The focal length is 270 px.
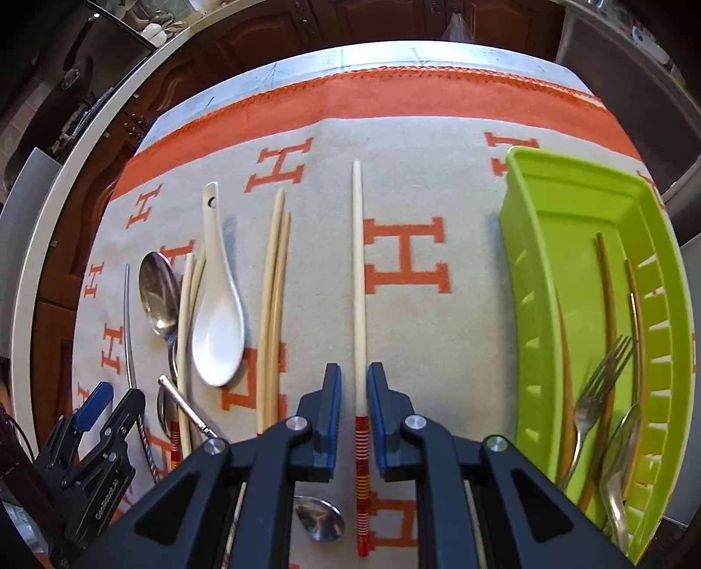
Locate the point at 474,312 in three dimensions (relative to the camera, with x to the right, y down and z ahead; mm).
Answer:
(62, 5, 125)

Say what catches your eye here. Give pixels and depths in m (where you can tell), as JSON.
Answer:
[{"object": "green tray", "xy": [525, 245], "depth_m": 0.097}, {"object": "fork", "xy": [600, 385]}, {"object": "cream chopstick", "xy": [359, 280], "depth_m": 0.141}]

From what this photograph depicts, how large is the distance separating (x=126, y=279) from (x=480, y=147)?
1.040ft

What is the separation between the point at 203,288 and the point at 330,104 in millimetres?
181

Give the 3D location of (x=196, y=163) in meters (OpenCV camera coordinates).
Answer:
(-0.151, -0.134, 0.203)

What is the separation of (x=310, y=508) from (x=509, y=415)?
11.3 centimetres

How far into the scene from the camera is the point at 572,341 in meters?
0.107

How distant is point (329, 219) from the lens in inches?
6.06

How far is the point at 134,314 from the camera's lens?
0.174 meters

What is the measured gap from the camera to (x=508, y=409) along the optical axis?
0.360ft

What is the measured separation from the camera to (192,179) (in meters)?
0.197

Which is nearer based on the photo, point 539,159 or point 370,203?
point 539,159

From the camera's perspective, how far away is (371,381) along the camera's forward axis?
108 mm

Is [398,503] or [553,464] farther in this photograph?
[398,503]

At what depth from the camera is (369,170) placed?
6.21 inches

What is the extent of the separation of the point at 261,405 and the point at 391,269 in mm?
101

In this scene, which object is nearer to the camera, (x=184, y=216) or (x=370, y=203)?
(x=370, y=203)

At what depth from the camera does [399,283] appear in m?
0.137
